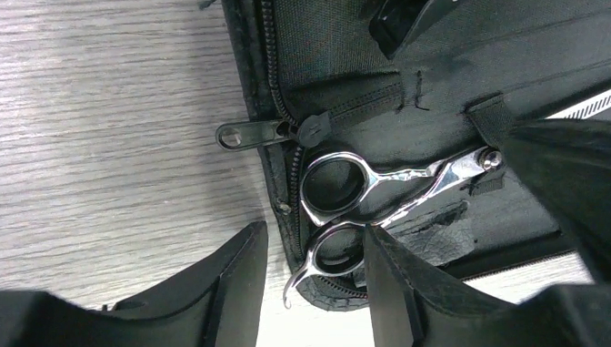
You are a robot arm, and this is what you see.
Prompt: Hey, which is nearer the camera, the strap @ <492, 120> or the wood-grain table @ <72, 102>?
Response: Looks like the wood-grain table.

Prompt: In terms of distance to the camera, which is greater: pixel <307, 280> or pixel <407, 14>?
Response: It's pixel <307, 280>.

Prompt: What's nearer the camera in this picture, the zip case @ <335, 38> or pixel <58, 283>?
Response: The zip case @ <335, 38> is the nearer one.

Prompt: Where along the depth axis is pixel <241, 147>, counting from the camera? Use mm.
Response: That's 129 mm.

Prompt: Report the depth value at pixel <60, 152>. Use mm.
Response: It's 121 mm away.

